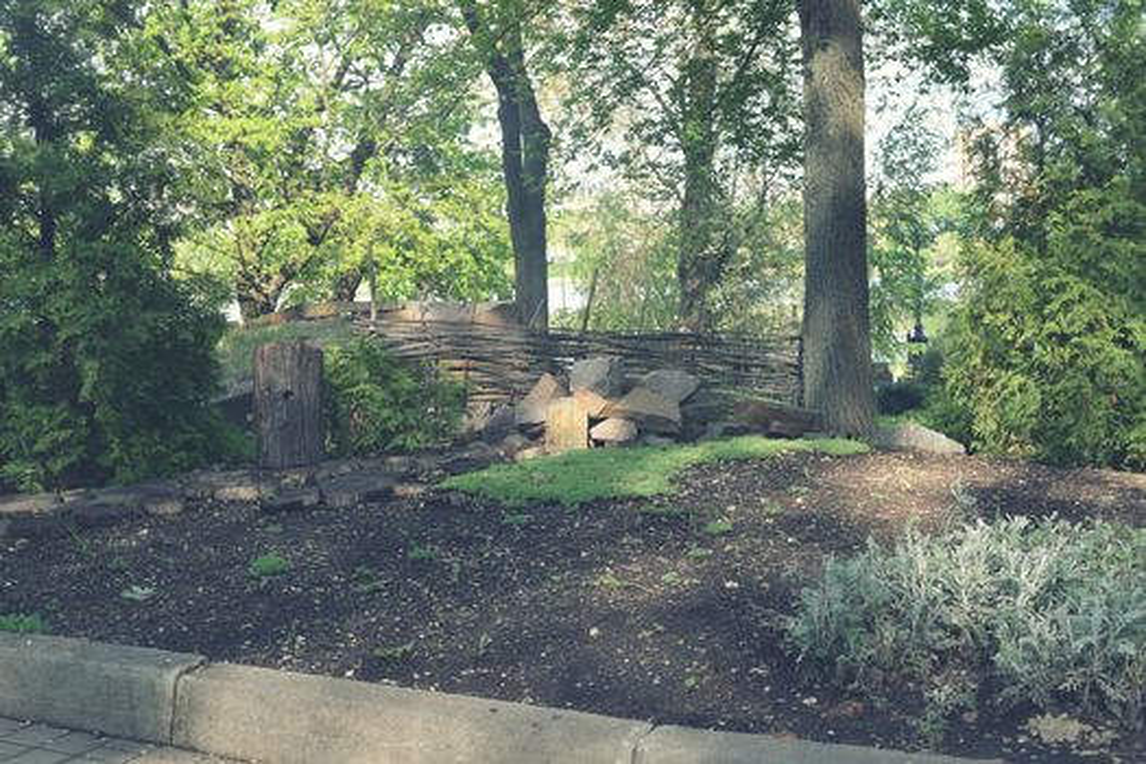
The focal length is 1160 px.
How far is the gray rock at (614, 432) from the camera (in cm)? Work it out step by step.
Edge pixels: (589, 431), (638, 431)
Actual span ≈ 39.5 cm
Span in pixels = 638 - 589 = 49 px
Distance from the camera = focal length * actual span / span in pixels = 1160 * 39.5 / 49 = 935.1 cm
